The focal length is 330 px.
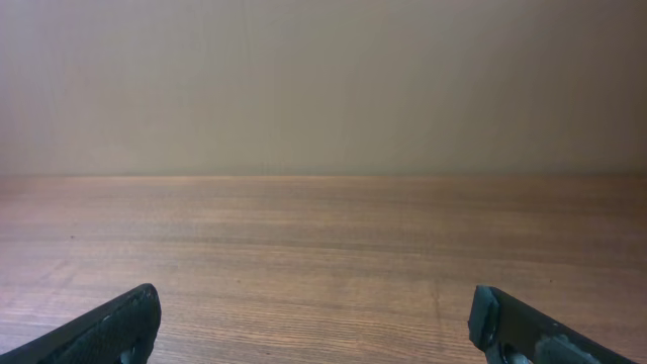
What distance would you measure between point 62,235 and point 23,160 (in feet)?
1.300

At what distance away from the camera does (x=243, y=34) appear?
0.556 m

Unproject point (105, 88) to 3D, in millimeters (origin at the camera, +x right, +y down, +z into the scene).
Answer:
(-422, -183, 640)

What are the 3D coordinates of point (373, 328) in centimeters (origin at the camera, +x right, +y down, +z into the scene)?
(5.1, 13.9, 31.0)

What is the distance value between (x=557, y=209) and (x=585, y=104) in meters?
0.194

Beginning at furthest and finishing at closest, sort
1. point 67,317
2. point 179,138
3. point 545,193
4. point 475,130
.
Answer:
point 179,138, point 475,130, point 545,193, point 67,317

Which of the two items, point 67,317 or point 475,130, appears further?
point 475,130

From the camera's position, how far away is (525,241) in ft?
1.343

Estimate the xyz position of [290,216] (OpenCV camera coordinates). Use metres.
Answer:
(-0.045, 0.054, 0.505)

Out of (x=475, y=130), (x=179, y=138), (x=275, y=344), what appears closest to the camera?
(x=275, y=344)

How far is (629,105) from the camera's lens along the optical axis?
20.22 inches

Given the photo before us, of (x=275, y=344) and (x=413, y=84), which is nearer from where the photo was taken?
(x=275, y=344)

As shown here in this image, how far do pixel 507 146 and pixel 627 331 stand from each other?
0.348 meters

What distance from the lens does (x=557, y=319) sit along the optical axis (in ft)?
0.994

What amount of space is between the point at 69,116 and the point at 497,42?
0.826 m

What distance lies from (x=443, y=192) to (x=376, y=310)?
280 mm

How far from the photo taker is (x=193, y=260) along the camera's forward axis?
1.393 ft

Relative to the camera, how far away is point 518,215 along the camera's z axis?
46.2 centimetres

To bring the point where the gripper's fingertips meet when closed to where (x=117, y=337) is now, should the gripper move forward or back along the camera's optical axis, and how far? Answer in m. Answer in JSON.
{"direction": "back", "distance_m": 0.020}

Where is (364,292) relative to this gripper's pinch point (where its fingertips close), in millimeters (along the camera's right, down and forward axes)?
(48, 85, 258)

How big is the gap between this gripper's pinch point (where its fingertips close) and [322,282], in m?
0.287

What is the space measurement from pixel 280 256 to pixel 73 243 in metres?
0.321

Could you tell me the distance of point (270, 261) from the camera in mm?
411

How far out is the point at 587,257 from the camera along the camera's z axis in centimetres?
37.5

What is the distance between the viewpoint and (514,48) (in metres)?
0.504

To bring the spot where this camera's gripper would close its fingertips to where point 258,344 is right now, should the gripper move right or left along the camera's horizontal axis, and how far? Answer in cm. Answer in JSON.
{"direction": "left", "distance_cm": 5.7}

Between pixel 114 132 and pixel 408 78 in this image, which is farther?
pixel 114 132
